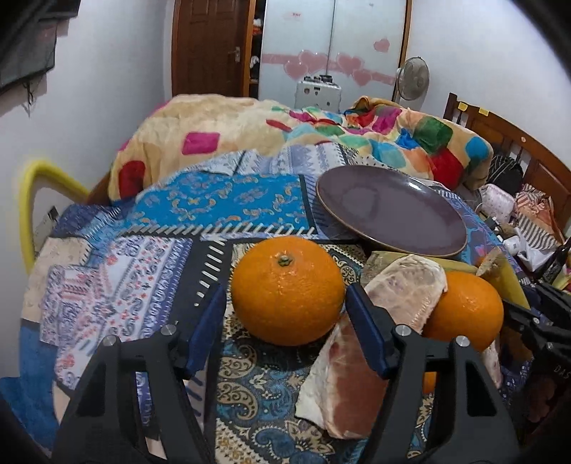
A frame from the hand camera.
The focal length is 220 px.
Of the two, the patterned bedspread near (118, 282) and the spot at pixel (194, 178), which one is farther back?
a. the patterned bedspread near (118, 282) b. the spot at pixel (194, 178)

b

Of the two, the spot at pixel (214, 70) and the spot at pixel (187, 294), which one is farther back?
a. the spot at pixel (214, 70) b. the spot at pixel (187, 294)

a

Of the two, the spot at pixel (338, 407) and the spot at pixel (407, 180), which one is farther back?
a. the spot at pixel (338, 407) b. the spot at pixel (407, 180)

b

